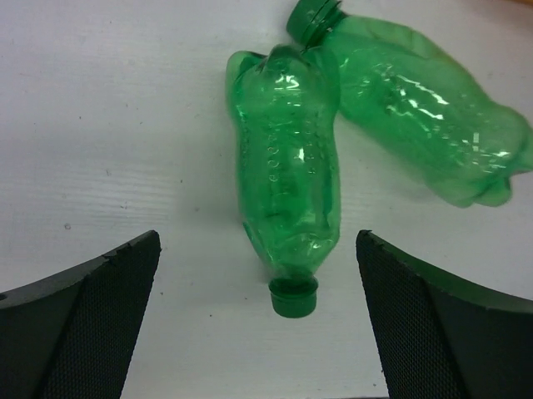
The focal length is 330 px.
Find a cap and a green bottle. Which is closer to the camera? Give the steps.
Cap: at (293, 297), depth ≈ 20.3 cm
Green bottle: at (405, 91), depth ≈ 17.8 cm
Comparison: 17.8 < 20.3
Answer: green bottle
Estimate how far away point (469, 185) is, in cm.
18.2
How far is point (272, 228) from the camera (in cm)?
18.1
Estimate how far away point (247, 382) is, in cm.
26.0
